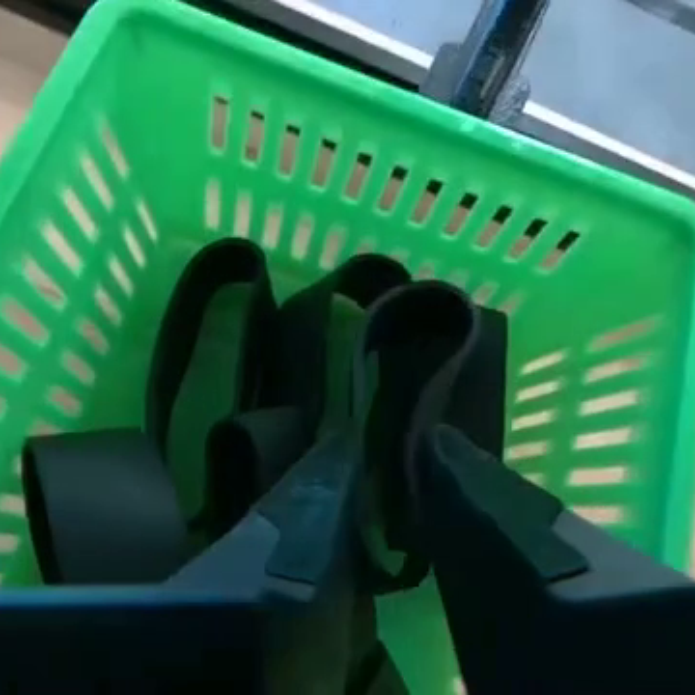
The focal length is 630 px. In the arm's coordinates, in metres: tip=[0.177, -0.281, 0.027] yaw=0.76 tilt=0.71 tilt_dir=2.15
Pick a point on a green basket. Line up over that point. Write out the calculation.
Green basket: at (203, 136)
Going straight down, the gripper lands at: (396, 457)
Gap right in the picture ≈ -0.038 m
Gap up in the picture ≈ 0.059 m
Picture right, in the arm's axes = (cos(yaw), sin(yaw)) = (cos(0.76), sin(0.76)) = (0.725, 0.689)
Picture up, in the arm's axes = (-sin(yaw), cos(yaw)) = (-0.689, 0.725)
Move = gap right * picture right + gap up * picture up = -0.038 * (0.725, 0.689) + 0.059 * (-0.689, 0.725) = (-0.068, 0.017) m
New position = tip + move = (0.177, -0.281) + (-0.068, 0.017) = (0.109, -0.264) m
Distance to move = sqrt((-0.068)^2 + 0.017^2) = 0.070 m
Lined up already (within 0.02 m)? 0.070 >= 0.02, so no
